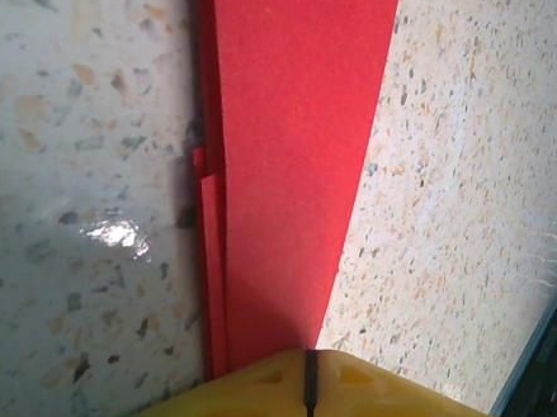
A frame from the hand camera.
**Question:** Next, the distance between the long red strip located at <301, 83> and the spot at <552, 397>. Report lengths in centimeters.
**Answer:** 35.3

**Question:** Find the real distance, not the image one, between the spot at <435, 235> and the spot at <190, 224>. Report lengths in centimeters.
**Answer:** 9.4

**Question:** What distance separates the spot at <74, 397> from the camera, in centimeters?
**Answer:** 6.3

